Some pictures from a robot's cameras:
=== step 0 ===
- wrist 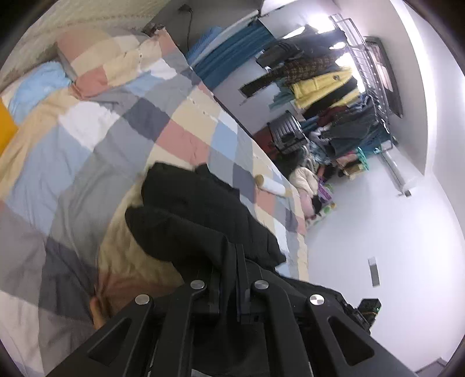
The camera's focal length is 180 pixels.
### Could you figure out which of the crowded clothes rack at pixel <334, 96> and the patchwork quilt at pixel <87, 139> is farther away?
The crowded clothes rack.

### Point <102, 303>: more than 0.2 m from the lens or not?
Yes.

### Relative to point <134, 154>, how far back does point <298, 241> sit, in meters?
0.75 m.

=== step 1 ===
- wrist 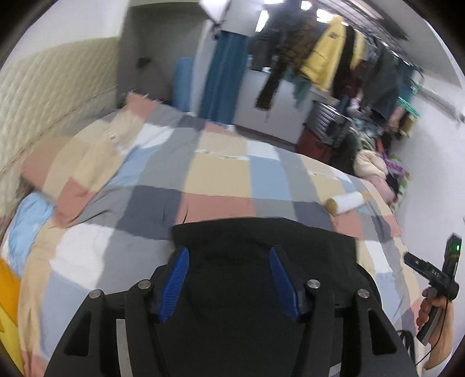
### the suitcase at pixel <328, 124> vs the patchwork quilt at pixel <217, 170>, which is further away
The suitcase.

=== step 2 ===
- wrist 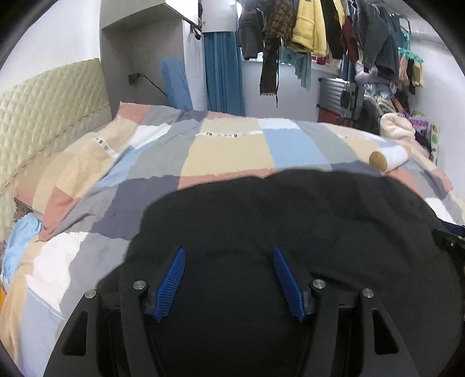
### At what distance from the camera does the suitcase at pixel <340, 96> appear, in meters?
1.35 m.

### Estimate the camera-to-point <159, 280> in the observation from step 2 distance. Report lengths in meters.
0.08 m.

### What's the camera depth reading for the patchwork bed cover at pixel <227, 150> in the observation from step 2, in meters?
0.51 m.

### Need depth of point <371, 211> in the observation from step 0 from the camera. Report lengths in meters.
1.81 m.

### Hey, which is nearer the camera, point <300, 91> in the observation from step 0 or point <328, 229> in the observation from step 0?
Point <300, 91> in the observation from step 0.

